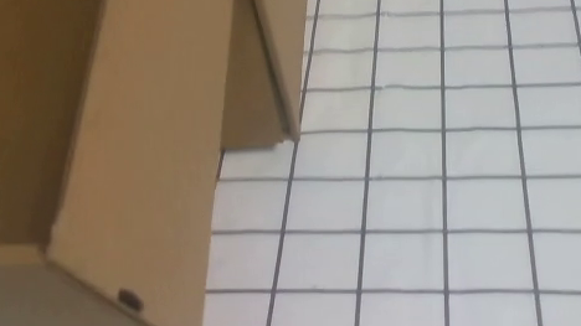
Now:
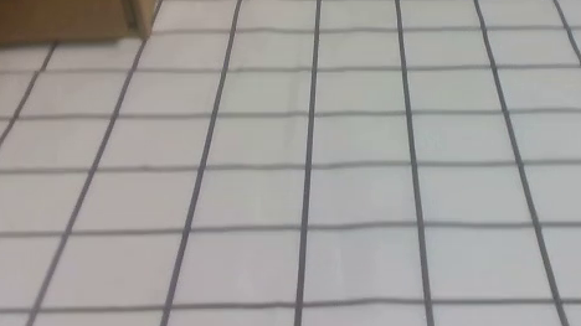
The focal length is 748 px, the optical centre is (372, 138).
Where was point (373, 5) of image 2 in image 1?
[492, 95]
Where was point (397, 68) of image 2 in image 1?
[518, 175]
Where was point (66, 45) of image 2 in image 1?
[233, 150]
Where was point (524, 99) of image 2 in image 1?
out of view
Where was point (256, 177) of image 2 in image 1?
[405, 300]
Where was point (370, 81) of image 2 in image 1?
[494, 190]
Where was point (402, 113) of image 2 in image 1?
[525, 229]
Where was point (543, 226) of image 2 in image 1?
out of view
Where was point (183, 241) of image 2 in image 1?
out of view
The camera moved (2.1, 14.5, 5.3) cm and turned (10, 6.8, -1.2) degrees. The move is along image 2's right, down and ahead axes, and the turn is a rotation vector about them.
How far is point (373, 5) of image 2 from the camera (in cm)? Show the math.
In image 1: (492, 95)
Lens distortion: small
Corrected for the turn = (492, 95) rotated by (-10, -6.8, 1.2) degrees = (402, 227)
Shift in y = 227 - 5 = 222 px
Pixels from centre = 227 - 138 = 89 px
Depth = (focal length * move down - pixels from centre * move ahead) / shift = (748 * 14.5 - 89 * 5.3) / 222 = (10846 - 471.7) / 222 = 10374.3 / 222 = 46.7 cm
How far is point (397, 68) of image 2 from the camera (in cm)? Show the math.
In image 1: (518, 175)
Lens distortion: small
Corrected for the turn = (518, 175) rotated by (-10, -6.8, 1.2) degrees = (428, 309)
Shift in y = 309 - 68 = 241 px
Pixels from centre = 309 - 138 = 171 px
Depth = (focal length * move down - pixels from centre * move ahead) / shift = (748 * 14.5 - 171 * 5.3) / 241 = (10846 - 906.3) / 241 = 9939.7 / 241 = 41.2 cm
